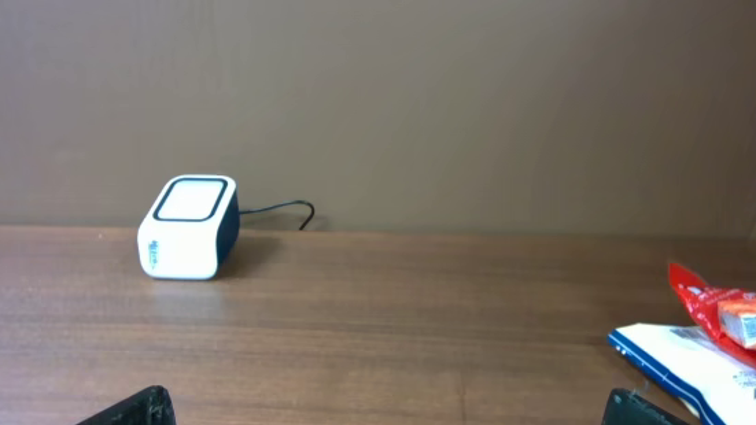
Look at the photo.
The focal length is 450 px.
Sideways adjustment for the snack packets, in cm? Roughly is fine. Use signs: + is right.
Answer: +26
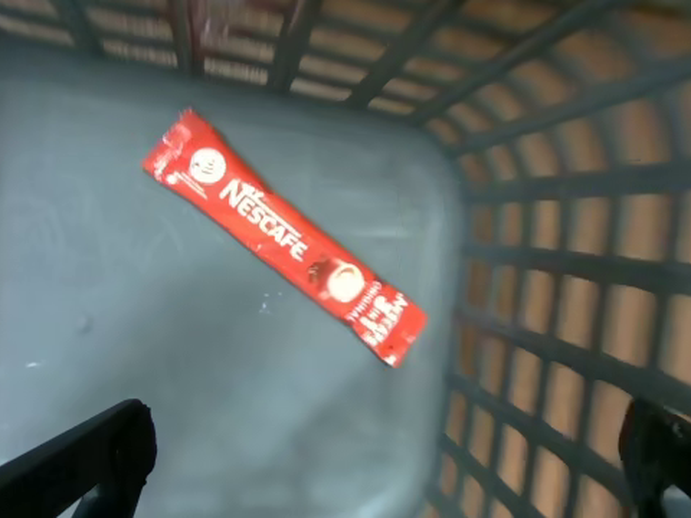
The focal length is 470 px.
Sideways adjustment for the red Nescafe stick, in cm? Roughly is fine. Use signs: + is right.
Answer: -5
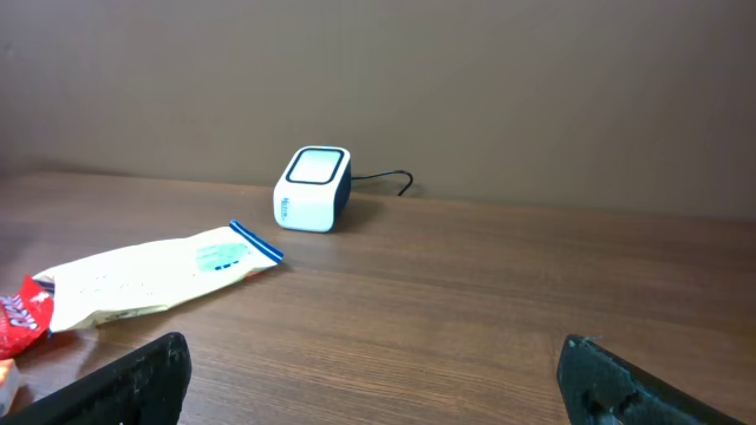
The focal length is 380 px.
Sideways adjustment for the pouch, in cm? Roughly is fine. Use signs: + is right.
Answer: -23
